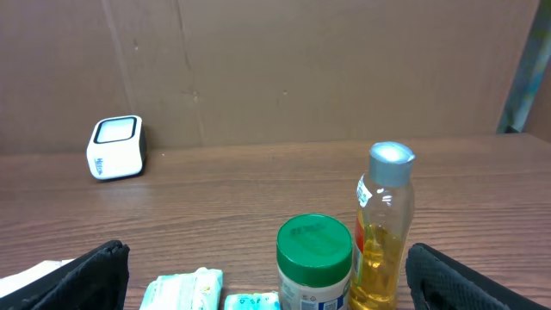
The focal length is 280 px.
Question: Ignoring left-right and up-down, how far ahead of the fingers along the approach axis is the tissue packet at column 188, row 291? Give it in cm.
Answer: 10.9 cm

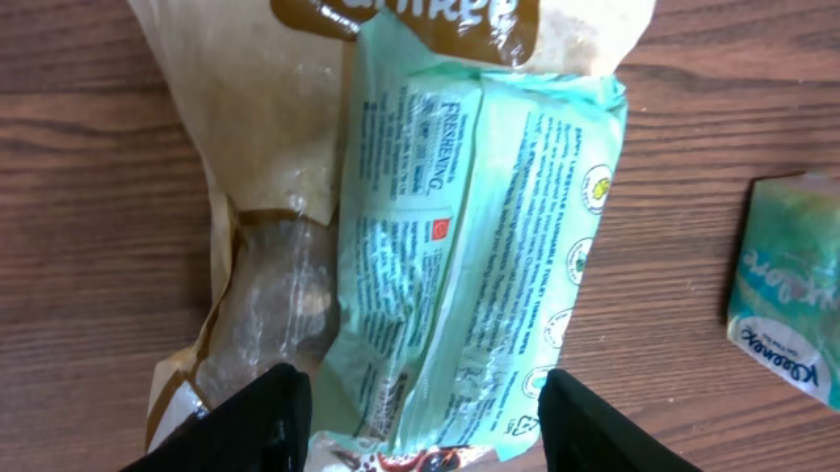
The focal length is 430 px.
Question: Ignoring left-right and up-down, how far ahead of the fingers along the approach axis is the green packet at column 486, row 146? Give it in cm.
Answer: 2.3 cm

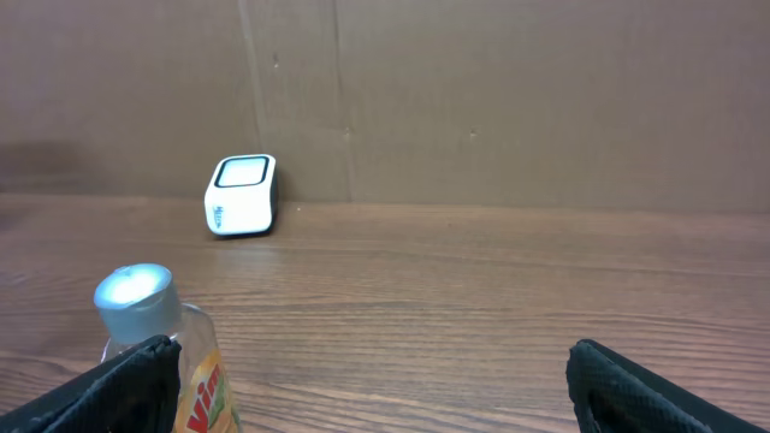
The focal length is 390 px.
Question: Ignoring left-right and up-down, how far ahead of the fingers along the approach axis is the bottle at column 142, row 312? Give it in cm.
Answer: 6.3 cm

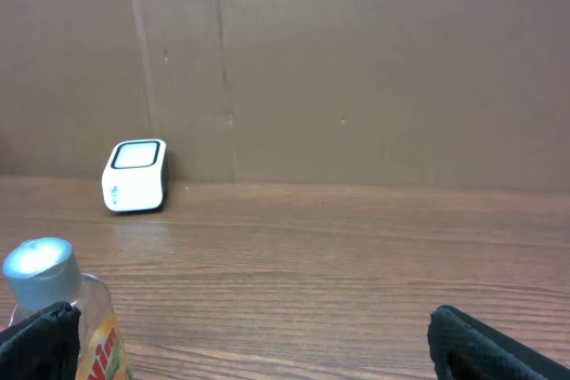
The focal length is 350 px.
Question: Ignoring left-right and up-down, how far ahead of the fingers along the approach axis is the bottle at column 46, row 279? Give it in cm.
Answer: 6.3 cm

